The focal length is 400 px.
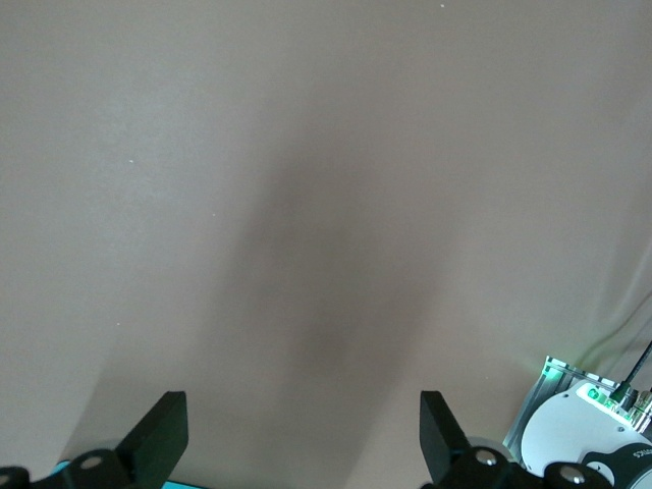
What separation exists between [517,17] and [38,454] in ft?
2.378

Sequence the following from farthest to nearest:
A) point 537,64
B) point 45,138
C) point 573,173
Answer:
1. point 573,173
2. point 537,64
3. point 45,138

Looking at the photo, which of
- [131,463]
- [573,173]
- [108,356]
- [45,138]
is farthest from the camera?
[573,173]

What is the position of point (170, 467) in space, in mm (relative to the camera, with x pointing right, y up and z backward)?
(-55, -76, -136)

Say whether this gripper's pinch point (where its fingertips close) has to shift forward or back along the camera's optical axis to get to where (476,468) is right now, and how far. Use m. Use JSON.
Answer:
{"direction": "back", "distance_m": 0.065}

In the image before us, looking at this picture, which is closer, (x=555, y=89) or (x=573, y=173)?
(x=555, y=89)

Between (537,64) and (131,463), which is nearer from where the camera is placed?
(131,463)

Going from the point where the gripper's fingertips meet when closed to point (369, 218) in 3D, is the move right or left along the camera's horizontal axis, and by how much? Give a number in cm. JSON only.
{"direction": "right", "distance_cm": 5.7}

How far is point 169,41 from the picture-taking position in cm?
37.3

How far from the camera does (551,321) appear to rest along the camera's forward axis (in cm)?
57.4

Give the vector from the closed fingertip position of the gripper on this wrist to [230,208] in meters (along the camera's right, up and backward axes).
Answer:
(-0.094, 0.105, -0.253)

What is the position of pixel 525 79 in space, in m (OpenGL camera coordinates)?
(0.243, 0.210, -0.486)

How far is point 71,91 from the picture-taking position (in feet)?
1.177

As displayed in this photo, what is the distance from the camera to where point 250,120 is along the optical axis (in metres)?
0.407

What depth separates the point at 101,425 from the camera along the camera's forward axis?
16.64 inches

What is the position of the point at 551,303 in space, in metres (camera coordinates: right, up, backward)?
(0.322, -0.078, -0.568)

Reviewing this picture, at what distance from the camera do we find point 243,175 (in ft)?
1.363

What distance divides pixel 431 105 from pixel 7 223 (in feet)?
1.484

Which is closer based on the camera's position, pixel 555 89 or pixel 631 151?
pixel 555 89

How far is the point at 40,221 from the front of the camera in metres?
0.371

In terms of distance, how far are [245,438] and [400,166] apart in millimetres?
375

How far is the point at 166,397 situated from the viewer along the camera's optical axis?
14.3 cm

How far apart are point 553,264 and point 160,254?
51.4 centimetres

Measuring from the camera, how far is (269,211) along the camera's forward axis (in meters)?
0.430

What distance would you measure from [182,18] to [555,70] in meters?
0.444

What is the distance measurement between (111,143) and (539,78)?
50.0 centimetres

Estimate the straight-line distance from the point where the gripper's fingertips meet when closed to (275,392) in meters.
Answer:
0.332
